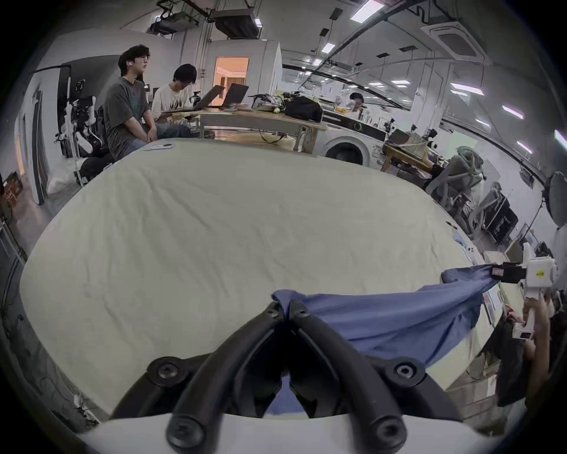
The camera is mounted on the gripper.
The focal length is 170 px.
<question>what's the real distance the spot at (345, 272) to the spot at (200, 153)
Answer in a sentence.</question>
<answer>The distance from the spot at (345, 272) to the spot at (200, 153) is 718 millimeters.</answer>
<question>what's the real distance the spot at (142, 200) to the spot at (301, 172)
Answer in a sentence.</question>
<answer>The distance from the spot at (142, 200) to the spot at (301, 172) is 564 millimeters.</answer>
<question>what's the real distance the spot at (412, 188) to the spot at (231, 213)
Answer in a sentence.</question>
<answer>The distance from the spot at (412, 188) to the spot at (231, 213) is 1201 millimeters.</answer>
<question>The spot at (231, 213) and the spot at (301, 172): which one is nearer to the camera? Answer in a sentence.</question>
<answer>Of the spot at (231, 213) and the spot at (301, 172), the shallower in depth is the spot at (231, 213).</answer>
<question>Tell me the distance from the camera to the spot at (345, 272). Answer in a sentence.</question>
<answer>The estimated depth of the spot at (345, 272) from the camera is 306 millimeters.</answer>
